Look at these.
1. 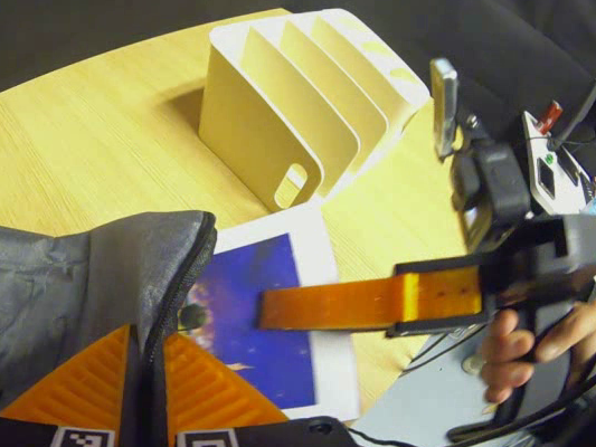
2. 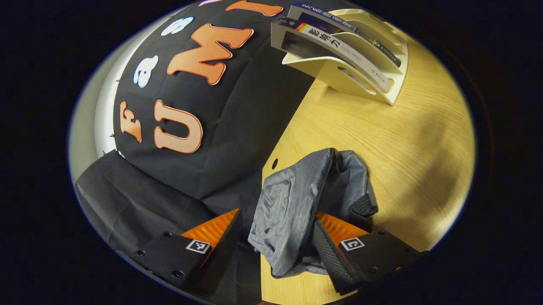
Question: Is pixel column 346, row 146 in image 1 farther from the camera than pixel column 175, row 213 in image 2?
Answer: no

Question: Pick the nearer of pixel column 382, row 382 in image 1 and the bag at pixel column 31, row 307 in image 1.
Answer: bag at pixel column 31, row 307 in image 1

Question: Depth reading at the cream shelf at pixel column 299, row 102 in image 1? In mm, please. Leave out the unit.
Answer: 461

